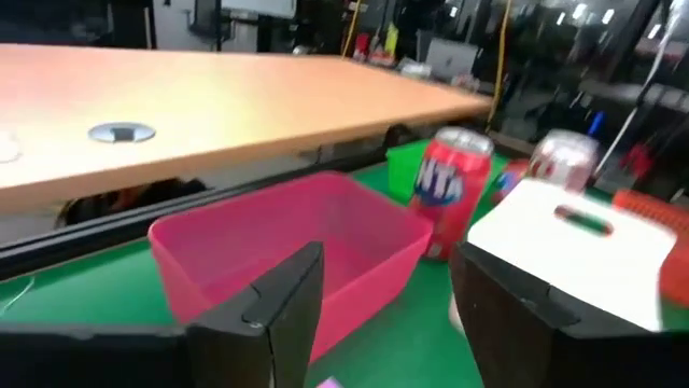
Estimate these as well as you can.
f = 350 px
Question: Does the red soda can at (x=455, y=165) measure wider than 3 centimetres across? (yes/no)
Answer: Yes

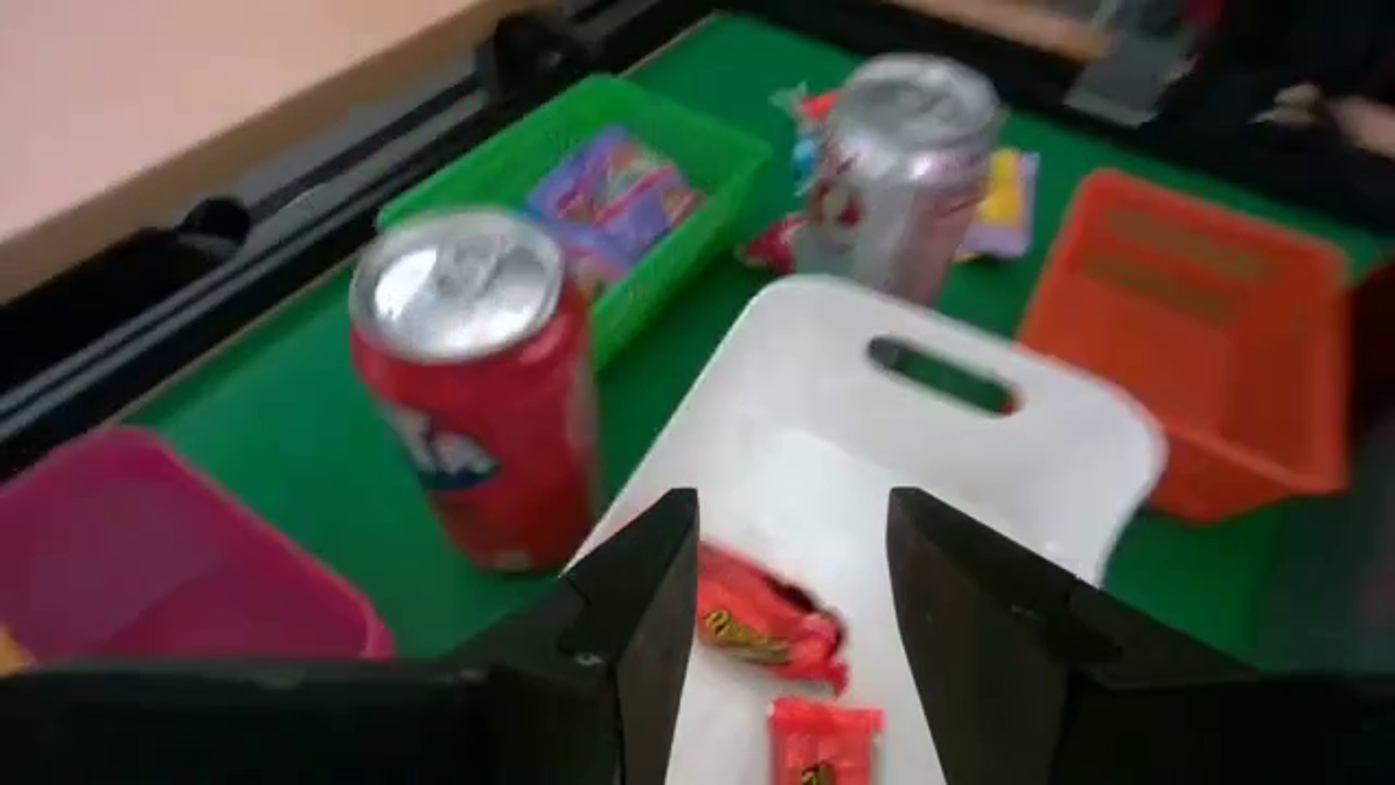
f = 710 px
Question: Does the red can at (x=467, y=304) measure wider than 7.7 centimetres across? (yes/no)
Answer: No

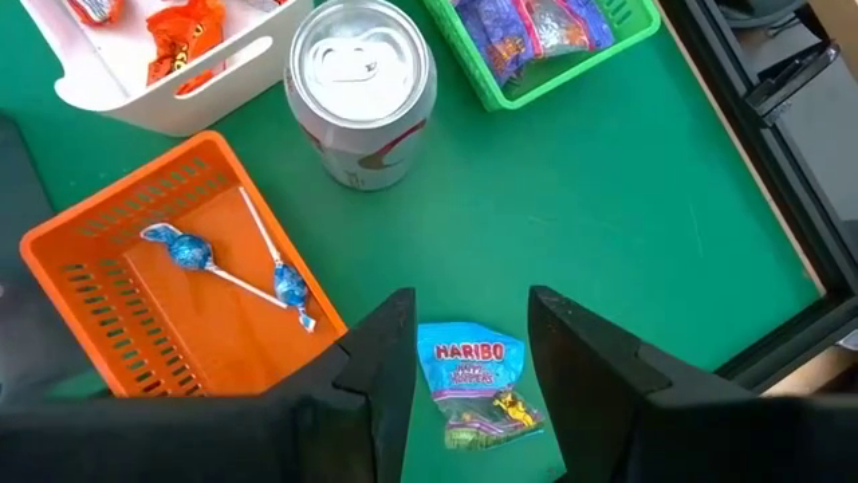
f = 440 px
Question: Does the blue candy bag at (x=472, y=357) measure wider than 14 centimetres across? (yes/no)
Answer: No

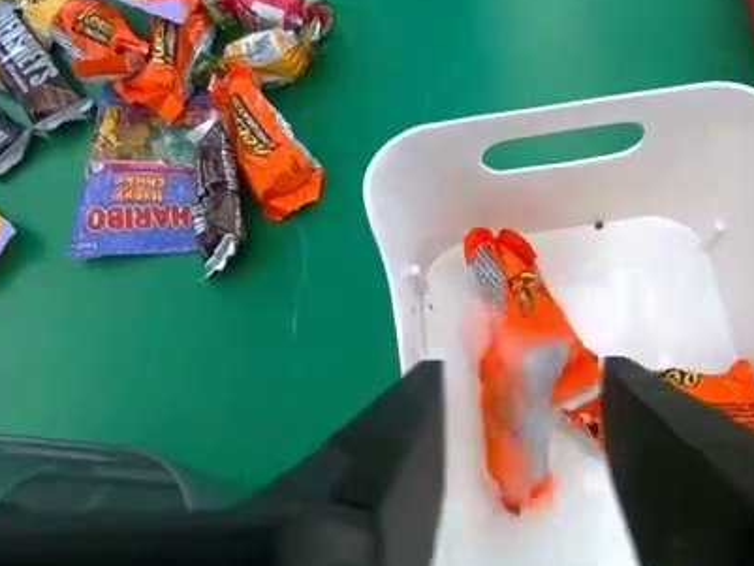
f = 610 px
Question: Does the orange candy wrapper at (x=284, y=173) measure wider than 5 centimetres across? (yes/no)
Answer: No

